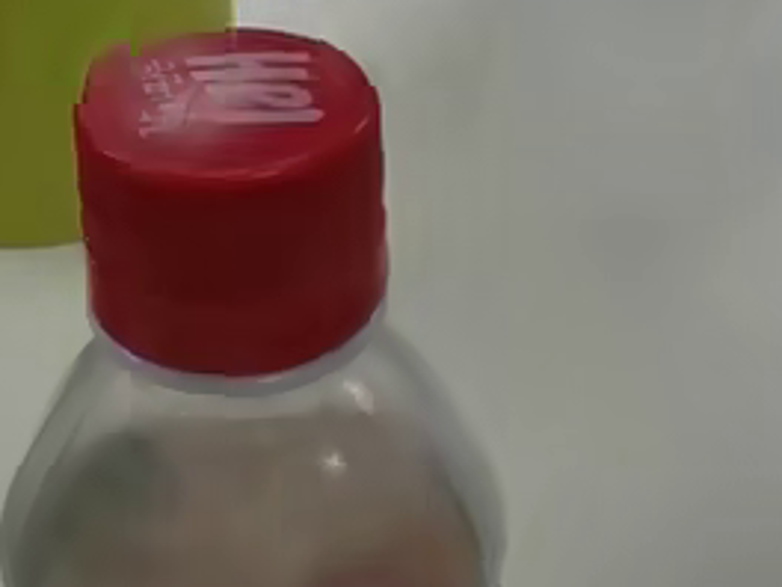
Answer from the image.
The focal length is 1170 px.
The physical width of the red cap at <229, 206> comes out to 0.028 m.
